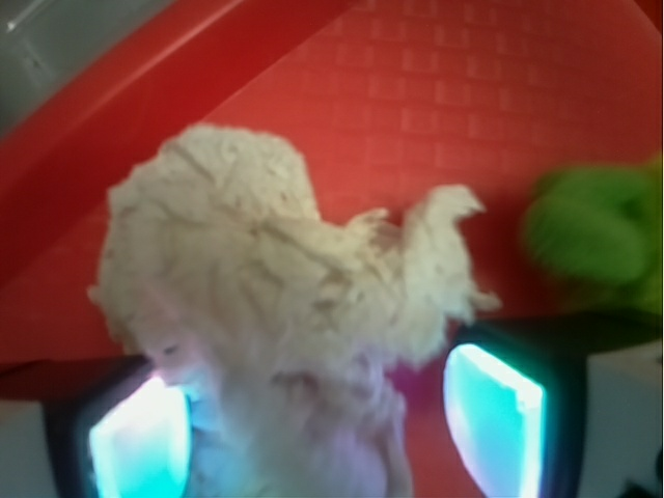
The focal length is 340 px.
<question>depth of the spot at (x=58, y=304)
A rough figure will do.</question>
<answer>0.07m</answer>
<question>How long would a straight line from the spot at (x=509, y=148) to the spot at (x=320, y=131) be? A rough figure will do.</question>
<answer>0.05m</answer>
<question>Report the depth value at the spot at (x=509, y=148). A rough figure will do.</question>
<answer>0.08m</answer>
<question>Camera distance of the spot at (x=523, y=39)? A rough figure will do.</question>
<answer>0.08m</answer>
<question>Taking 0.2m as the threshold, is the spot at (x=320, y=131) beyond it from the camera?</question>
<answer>No</answer>
